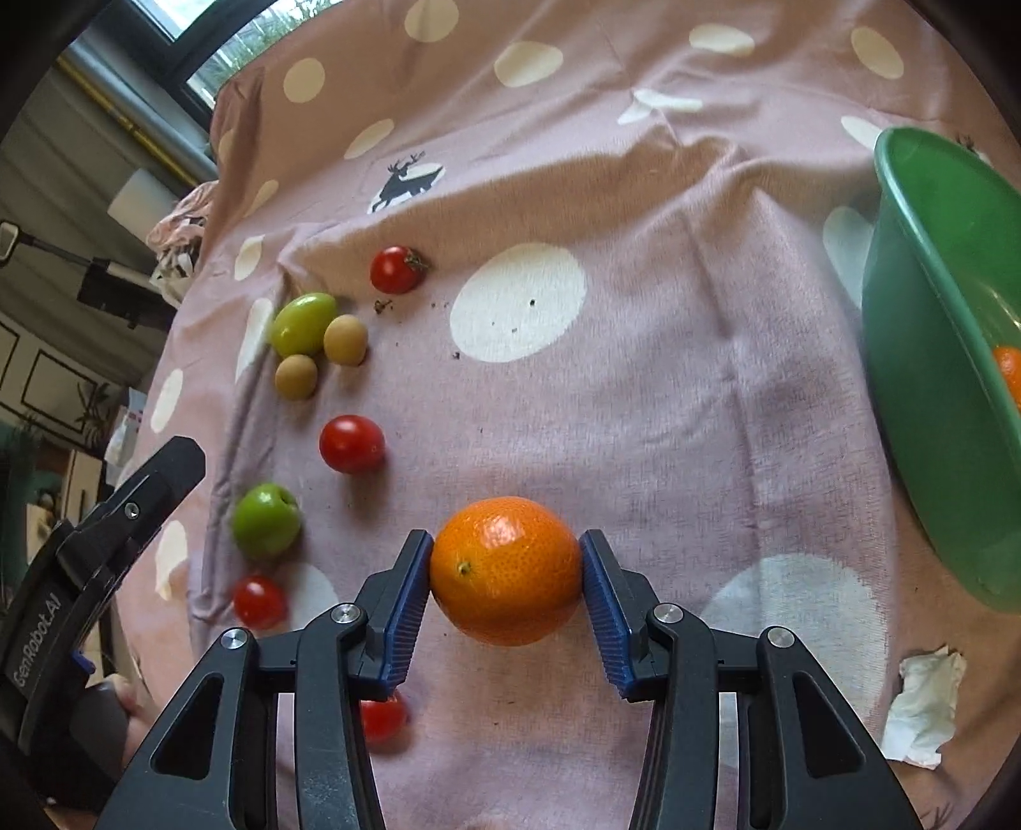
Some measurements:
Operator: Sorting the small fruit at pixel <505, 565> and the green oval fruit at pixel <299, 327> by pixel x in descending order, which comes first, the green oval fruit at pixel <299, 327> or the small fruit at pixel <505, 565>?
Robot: the small fruit
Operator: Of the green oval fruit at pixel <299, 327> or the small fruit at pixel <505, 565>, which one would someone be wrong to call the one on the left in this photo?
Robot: the small fruit
